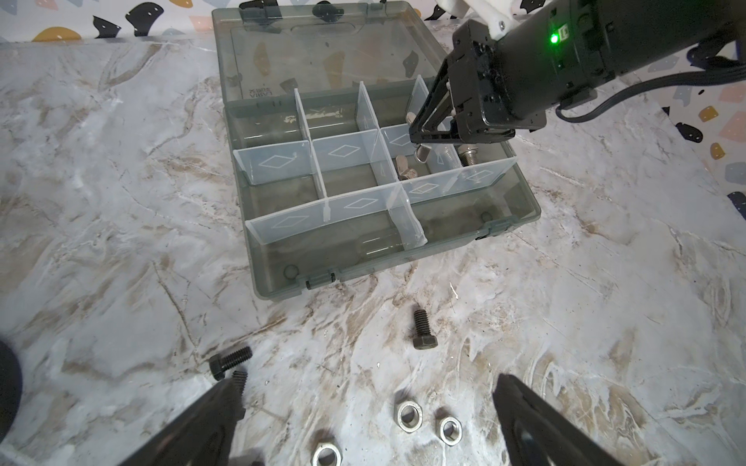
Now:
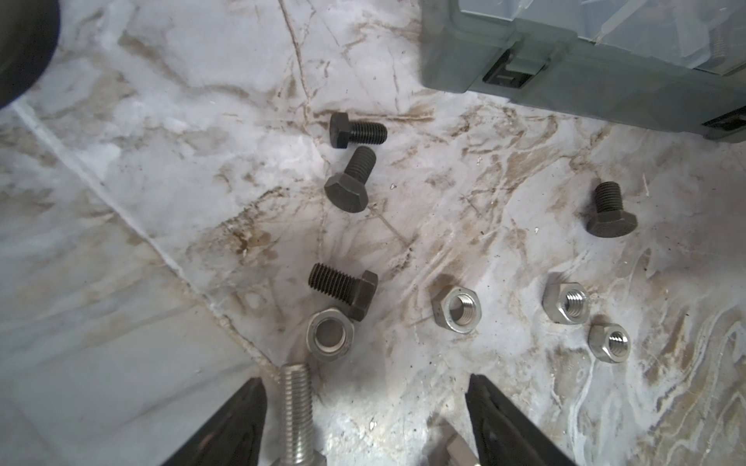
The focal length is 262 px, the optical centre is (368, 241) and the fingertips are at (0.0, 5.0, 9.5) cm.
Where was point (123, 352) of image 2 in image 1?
out of view
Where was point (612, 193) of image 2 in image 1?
[420, 320]
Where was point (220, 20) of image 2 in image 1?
[126, 321]
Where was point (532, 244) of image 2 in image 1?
[377, 377]
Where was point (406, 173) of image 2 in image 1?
[274, 368]
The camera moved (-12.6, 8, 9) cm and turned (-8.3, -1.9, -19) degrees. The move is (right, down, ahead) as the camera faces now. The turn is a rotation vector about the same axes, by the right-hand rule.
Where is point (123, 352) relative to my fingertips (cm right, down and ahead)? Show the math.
Same point in image 1: out of view, so can't triangulate
Depth by eye ≈ 12.2 cm
Right of the camera ≈ -11.4 cm
Down from the camera ≈ 4.8 cm
From the fingertips = (right, down, depth) - fingertips = (-11.4, 4.8, 12.2) - (0.0, 5.0, 9.5) = (-11.4, -0.2, 2.7) cm
Between the fingers? no
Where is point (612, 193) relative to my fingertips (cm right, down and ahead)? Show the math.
Same point in image 1: (420, 320)
Lens distortion: small
Without the rotation = (420, 320) rotated by (8.3, 1.9, 19) degrees = (405, 294)
Disparity in x = 405 - 612 = -207 px
Pixels from centre = 405 - 368 = 37 px
Depth = (focal length * move right - pixels from centre * move ahead) / disparity = (262 * (-12.6) - 37 * 9) / (-207) = (-3301.2 - 333) / (-207) = -3634.2 / (-207) = 17.6 cm
Right of the camera ≈ 16.5 cm
Down from the camera ≈ -3.0 cm
From the fingertips = (right, down, depth) - fingertips = (16.5, -3.0, 17.6) - (0.0, 5.0, 9.5) = (16.5, -8.0, 8.1) cm
Between the fingers? no
